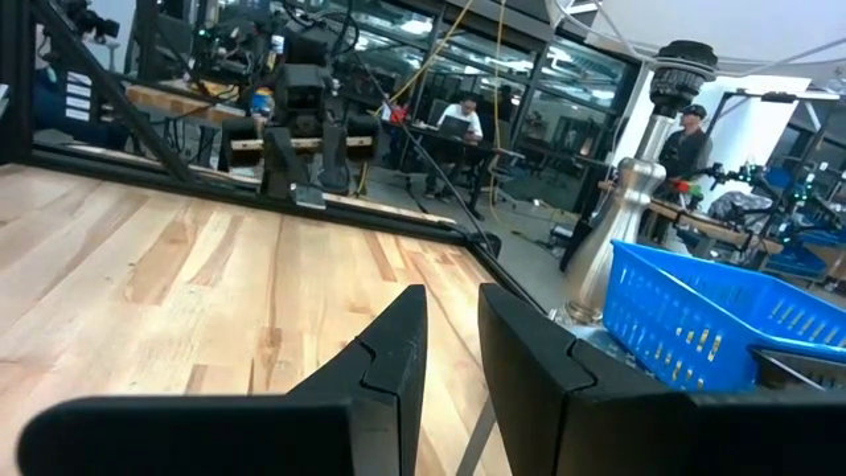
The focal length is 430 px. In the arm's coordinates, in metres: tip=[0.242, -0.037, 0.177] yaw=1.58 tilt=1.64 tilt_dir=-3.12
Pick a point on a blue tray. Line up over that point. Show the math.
Blue tray: at (694, 310)
Where the gripper would land: below the image
Offset right in the image ≈ 0.139 m
Offset up in the image ≈ 0.099 m
Image right, in the arm's axes = (cos(yaw), sin(yaw)) = (cos(1.58), sin(1.58)) = (-0.009, 1.000)
Image up, in the arm's axes = (-sin(yaw), cos(yaw)) = (-1.000, -0.009)
Move = offset right × image right + offset up × image up = 0.139 × (-0.009, 1.000) + 0.099 × (-1.000, -0.009) = (-0.100, 0.138) m
Goal = tip + move = (0.242, -0.037) + (-0.100, 0.138) = (0.142, 0.101) m
Distance to move = √((-0.100)² + 0.138²) = 0.170 m
Lined up before the move (within 0.02 m)? 0.170 ≥ 0.02, so no
